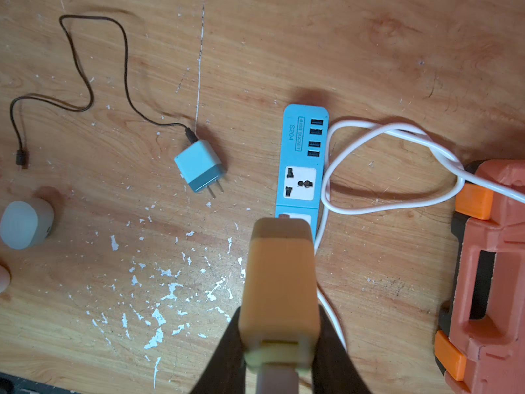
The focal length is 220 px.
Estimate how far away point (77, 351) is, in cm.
31.6
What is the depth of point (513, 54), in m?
0.256
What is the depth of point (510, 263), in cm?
24.0
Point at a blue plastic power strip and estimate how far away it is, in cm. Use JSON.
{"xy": [305, 119], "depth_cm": 23.9}
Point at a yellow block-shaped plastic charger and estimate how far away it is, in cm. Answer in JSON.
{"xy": [279, 319], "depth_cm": 6.9}
